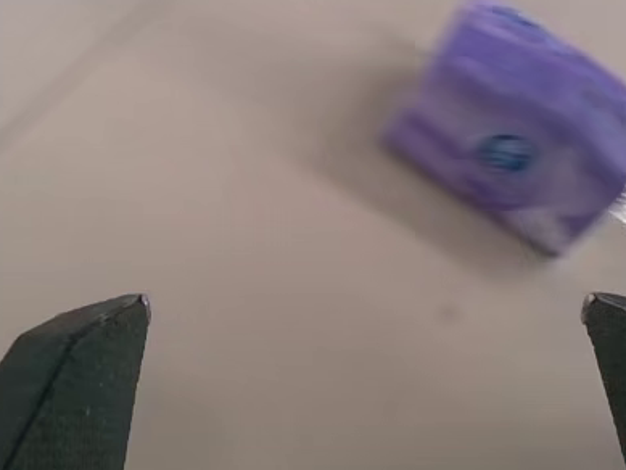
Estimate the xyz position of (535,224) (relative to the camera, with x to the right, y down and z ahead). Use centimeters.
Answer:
(10.7, -0.5, 30.7)

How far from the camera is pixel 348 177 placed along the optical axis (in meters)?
0.290

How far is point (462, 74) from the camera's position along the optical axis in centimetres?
29.3

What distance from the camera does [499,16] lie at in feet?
1.096

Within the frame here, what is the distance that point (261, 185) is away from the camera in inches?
10.59

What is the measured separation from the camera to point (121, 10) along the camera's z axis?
1.021 feet

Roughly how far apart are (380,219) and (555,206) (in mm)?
87

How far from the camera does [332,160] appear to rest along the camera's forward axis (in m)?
0.293

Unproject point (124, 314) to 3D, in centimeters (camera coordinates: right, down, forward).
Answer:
(-2.7, 1.1, 9.0)

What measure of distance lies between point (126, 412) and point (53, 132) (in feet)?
0.608

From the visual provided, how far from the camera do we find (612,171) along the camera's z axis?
0.287m

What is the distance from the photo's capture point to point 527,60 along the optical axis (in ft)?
1.032

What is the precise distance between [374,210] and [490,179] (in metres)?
0.063

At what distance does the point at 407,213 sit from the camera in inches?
11.40

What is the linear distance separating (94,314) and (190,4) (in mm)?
282

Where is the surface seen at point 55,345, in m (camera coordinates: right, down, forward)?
(-0.030, 0.013, 0.072)
